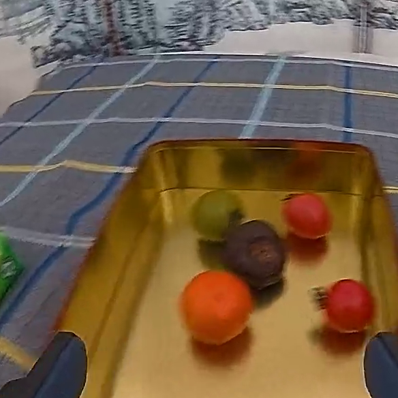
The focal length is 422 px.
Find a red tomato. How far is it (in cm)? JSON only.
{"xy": [305, 216], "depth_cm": 28.7}
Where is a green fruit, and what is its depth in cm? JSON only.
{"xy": [216, 210], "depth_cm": 28.6}
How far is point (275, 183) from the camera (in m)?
0.342
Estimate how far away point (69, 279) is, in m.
0.279
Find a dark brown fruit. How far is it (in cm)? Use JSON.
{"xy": [254, 244], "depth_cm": 26.1}
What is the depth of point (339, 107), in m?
0.470
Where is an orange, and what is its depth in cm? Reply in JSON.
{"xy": [215, 306], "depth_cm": 22.3}
